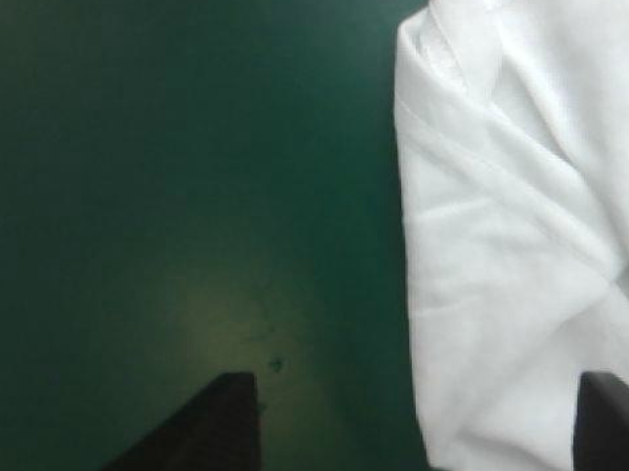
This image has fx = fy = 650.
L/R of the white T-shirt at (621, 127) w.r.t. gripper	right
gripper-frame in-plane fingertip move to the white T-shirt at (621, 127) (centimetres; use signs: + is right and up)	(5, 4)
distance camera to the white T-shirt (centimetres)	16
